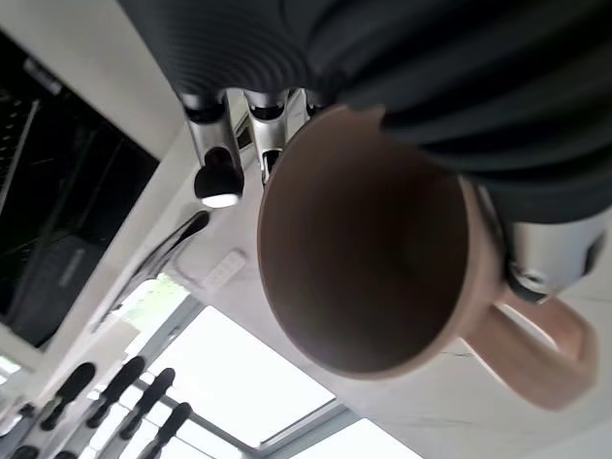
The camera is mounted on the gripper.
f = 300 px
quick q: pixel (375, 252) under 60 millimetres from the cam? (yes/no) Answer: No
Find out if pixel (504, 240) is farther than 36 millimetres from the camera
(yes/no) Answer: Yes
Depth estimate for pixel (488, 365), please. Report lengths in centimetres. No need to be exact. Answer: 10 centimetres
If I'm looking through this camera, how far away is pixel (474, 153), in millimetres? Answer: 56 millimetres
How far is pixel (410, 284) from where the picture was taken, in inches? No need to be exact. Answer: 6 inches
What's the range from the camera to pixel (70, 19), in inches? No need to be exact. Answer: 16 inches
